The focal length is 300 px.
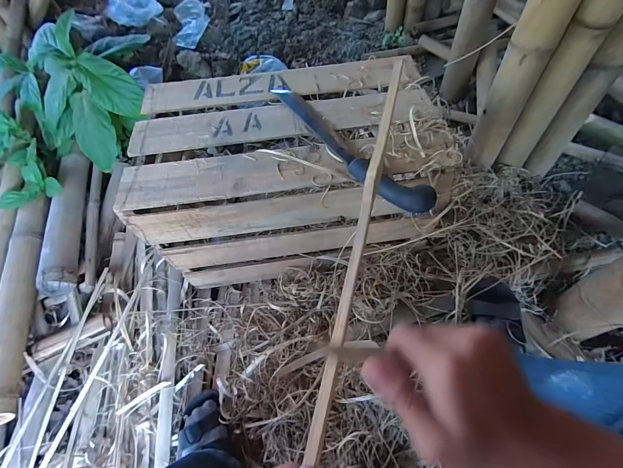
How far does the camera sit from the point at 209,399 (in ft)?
2.104

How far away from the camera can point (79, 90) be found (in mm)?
810

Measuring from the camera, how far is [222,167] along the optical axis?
0.533 meters

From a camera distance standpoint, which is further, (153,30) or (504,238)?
(153,30)

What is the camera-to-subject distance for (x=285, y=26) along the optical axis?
144.2 cm

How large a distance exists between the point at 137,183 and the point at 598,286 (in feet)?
2.788

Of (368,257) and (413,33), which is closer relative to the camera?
(368,257)

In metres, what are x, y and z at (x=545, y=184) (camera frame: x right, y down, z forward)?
(0.702, -0.147, 0.898)

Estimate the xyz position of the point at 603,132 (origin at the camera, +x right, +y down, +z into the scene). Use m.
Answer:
(0.814, -0.283, 0.836)

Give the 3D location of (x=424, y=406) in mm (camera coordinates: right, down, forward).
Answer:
(70, 107, 186)

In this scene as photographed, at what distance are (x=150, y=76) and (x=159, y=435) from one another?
108.2 centimetres

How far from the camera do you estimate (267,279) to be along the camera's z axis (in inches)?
32.38

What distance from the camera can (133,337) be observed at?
0.741m

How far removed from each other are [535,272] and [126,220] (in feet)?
2.799

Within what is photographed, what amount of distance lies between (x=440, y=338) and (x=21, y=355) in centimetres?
86.3

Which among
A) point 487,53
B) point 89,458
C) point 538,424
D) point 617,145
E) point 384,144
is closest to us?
point 538,424

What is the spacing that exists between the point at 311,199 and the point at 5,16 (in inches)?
62.98

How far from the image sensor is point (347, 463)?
57.8 centimetres

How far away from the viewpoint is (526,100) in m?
0.685

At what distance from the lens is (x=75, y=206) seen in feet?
2.819

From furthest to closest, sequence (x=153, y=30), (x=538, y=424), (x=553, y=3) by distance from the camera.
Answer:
(x=153, y=30)
(x=553, y=3)
(x=538, y=424)

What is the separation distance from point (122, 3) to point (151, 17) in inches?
4.81

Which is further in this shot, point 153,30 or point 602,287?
point 153,30
